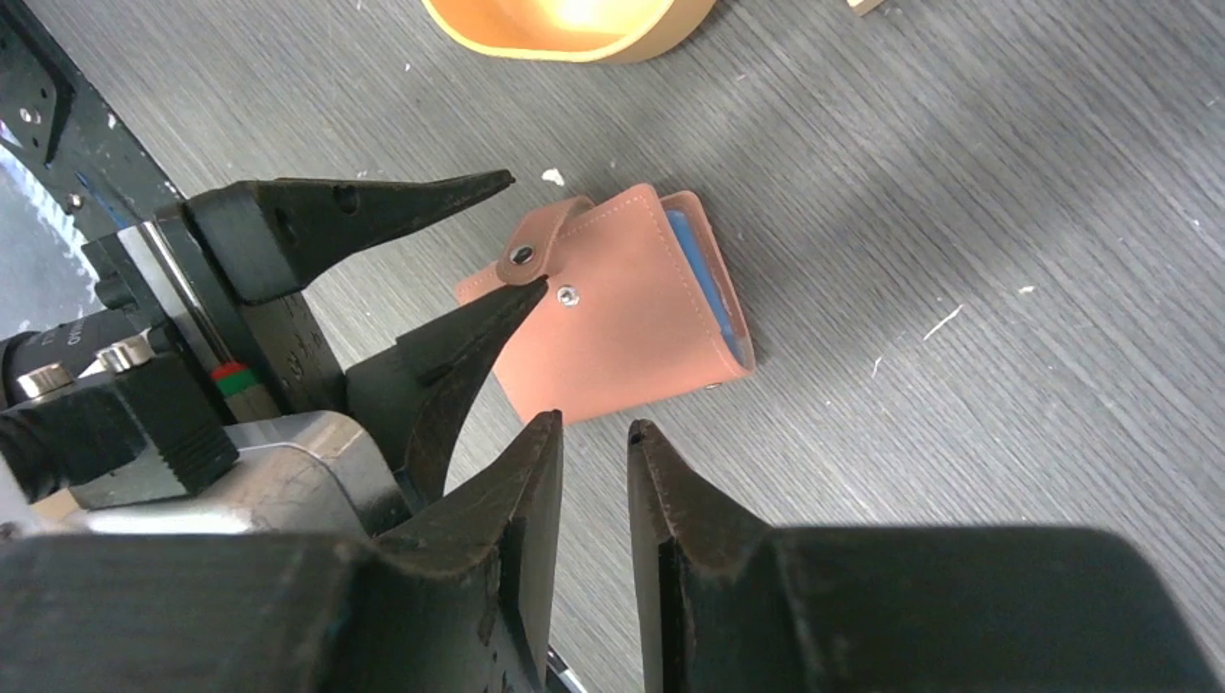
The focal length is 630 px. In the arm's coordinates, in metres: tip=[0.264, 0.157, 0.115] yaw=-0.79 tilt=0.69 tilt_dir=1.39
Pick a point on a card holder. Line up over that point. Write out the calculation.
Card holder: at (632, 338)
Spot straight below the gripper: (698, 335)
Offset right in the image ≈ -0.026 m
Offset up in the image ≈ -0.005 m
Image right, in the arm's axes = (cos(yaw), sin(yaw)) = (cos(-0.79), sin(-0.79)) = (0.704, -0.710)
Image up, in the arm's axes = (-sin(yaw), cos(yaw)) = (0.710, 0.704)
Move = offset right × image right + offset up × image up = -0.026 × (0.704, -0.710) + (-0.005) × (0.710, 0.704) = (-0.022, 0.015) m
Target = tip + move = (0.264, 0.157) + (-0.022, 0.015) = (0.242, 0.172) m
Length of the move = √((-0.022)² + 0.015²) = 0.027 m
Lined up to begin with (within 0.02 m)? 0.027 ≥ 0.02, so no
